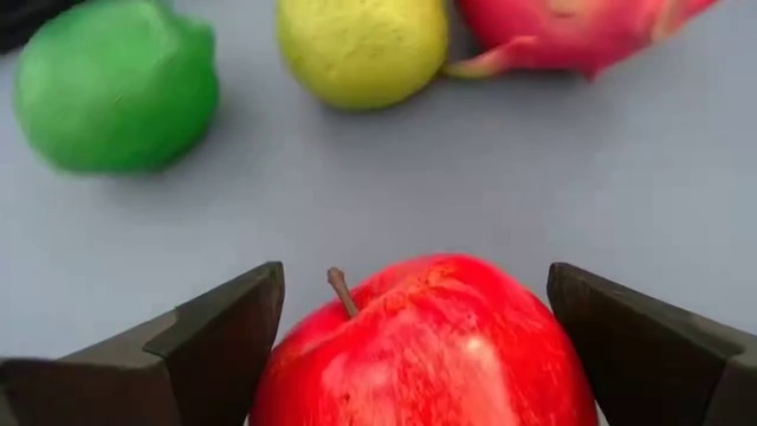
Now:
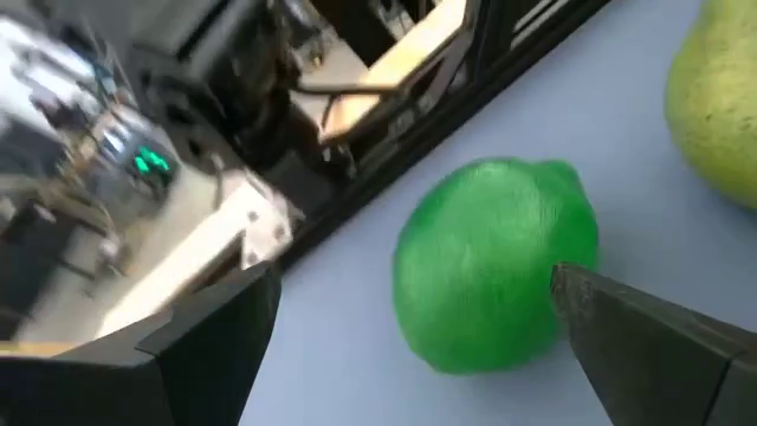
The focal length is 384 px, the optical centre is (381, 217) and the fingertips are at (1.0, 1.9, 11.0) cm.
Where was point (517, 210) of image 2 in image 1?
[149, 36]
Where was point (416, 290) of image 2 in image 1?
[35, 92]
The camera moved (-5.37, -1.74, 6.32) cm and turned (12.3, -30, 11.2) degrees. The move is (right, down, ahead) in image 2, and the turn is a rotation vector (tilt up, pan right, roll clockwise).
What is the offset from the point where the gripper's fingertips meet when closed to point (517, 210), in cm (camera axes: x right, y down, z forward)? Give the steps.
Match in image 1: (149, 36)
Lens distortion: small
With the camera's turn undone = (149, 36) rotated by (-12.3, 30, -11.2) degrees = (362, 169)
Shift in x = 362 - 517 = -155 px
Pixels from centre = 362 - 381 = -19 px
Depth = (focal length * move right - pixels from centre * move ahead) / shift = (384 * (-5.37) - (-19) * 6.32) / (-155) = (-2062.08 - (-120.08)) / (-155) = -1942 / (-155) = 12.5 cm
Right of the camera = (x - centre x) * depth / focal length = (517 - 381) * 12.5 / 384 = 4.4 cm
Down from the camera = (y - centre y) * depth / focal length = (210 - 217) * 12.5 / 384 = -0.2 cm
From the fingertips = (right, down, depth) - fingertips = (4.4, -0.2, 12.5) - (1.0, 1.9, 11.0) = (3.4, -2.1, 1.5) cm
If I closed now, would that point be between the fingertips? no
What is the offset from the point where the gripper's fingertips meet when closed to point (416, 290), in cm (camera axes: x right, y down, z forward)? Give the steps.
Match in image 1: (35, 92)
Lens distortion: small
With the camera's turn undone = (35, 92) rotated by (-12.3, 30, -11.2) degrees = (298, 233)
Shift in x = 298 - 416 = -118 px
Pixels from centre = 298 - 381 = -83 px
Depth = (focal length * move right - pixels from centre * move ahead) / shift = (384 * (-5.37) - (-83) * 6.32) / (-118) = (-2062.08 - (-524.56)) / (-118) = -1537.52 / (-118) = 13.0 cm
Right of the camera = (x - centre x) * depth / focal length = (416 - 381) * 13.0 / 384 = 1.2 cm
Down from the camera = (y - centre y) * depth / focal length = (290 - 217) * 13.0 / 384 = 2.5 cm
From the fingertips = (right, down, depth) - fingertips = (1.2, 2.5, 13.0) - (1.0, 1.9, 11.0) = (0.2, 0.6, 2.0) cm
If I closed now, would that point be between the fingertips? no
